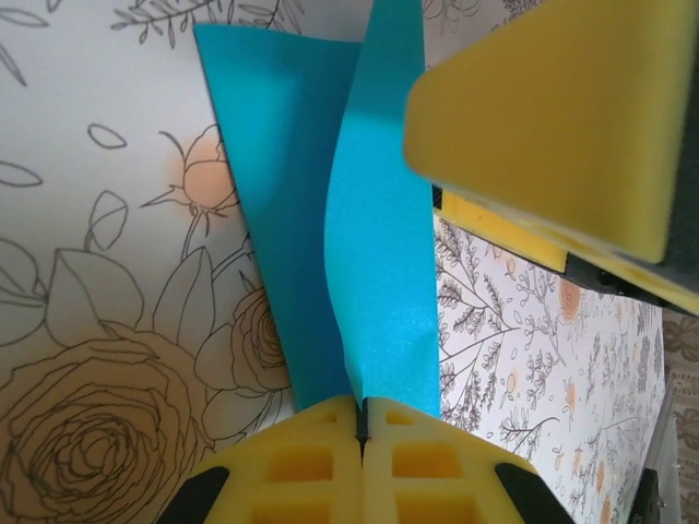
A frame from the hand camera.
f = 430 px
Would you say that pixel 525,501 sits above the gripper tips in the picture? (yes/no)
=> no
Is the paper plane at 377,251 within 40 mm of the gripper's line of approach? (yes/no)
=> yes
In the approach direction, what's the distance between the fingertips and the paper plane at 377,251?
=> 3.0 cm
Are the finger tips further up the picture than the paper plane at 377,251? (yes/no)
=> no
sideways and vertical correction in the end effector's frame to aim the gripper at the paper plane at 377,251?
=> right: 0.4 cm, up: 2.7 cm
